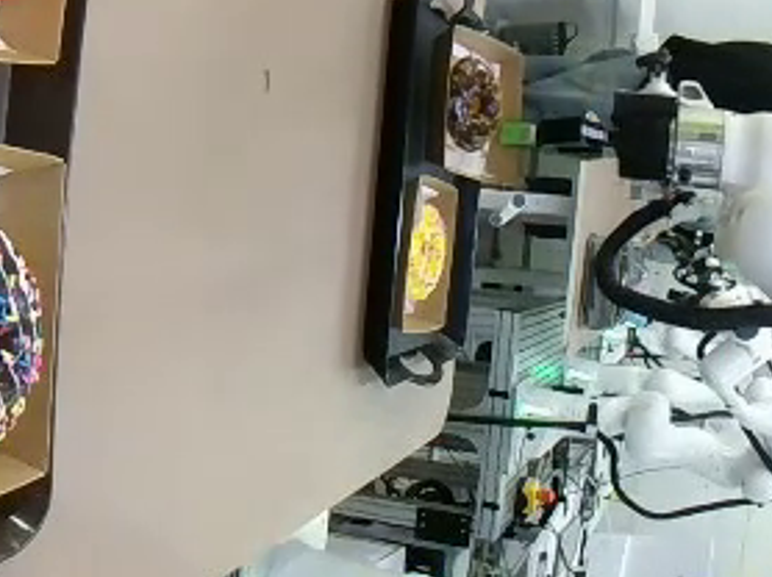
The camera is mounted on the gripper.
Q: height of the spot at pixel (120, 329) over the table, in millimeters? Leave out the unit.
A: 0
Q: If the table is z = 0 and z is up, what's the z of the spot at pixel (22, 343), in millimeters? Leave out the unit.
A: 40
